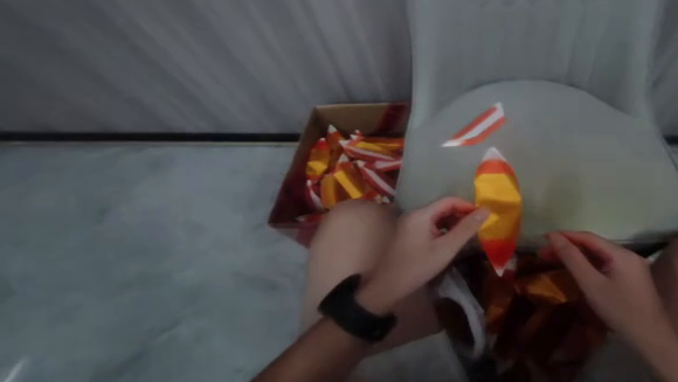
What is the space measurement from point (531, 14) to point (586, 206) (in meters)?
0.423

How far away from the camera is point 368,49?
785mm

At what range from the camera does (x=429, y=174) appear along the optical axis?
0.597 m

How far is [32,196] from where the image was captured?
5.591 feet

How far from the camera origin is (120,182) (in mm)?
1591

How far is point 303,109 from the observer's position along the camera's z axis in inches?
45.04

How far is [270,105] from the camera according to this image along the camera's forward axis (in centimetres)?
115.6

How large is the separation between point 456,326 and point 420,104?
441mm

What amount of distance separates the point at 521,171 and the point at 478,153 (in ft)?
0.268

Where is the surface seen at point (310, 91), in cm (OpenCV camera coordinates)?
(-9.0, -35.1, 103.0)

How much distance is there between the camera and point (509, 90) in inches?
24.62

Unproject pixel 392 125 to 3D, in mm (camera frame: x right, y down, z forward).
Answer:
(134, -226, 1018)

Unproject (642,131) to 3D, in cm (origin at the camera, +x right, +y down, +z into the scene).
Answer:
(51.5, -11.1, 51.9)

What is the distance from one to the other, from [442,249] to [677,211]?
1.312 ft

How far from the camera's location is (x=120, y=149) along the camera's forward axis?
174.9 cm

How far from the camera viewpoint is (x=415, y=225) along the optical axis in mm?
380
